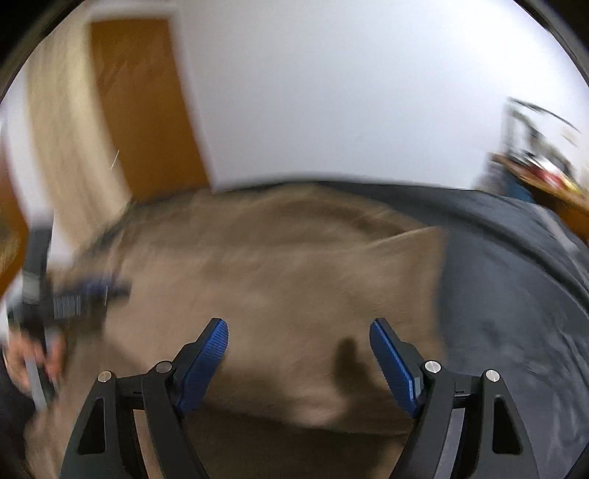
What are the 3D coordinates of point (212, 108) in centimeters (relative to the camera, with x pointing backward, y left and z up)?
(-143.4, 68.9, 118.9)

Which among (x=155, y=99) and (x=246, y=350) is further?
(x=155, y=99)

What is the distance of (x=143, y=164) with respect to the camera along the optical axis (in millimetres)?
1128

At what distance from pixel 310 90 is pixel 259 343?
5.283ft

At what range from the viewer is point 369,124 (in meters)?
1.294

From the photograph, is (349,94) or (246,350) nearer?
(246,350)

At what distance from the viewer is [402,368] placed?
0.074 m

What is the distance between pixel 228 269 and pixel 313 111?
1.525 metres

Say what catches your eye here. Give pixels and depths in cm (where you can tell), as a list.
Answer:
- wooden door (143, 107): 98.5 cm
- dark cover (508, 280)

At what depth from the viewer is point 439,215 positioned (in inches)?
10.49

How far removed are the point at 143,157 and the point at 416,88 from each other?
72.25 inches

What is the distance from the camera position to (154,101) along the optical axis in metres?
1.051

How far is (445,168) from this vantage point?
129.7 centimetres

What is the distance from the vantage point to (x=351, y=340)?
144 mm

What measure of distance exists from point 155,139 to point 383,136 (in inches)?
61.74

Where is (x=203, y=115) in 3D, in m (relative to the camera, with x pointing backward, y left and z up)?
(-1.480, 0.786, 1.170)

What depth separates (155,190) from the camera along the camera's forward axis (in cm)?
128.0

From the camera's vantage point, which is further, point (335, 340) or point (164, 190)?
point (164, 190)
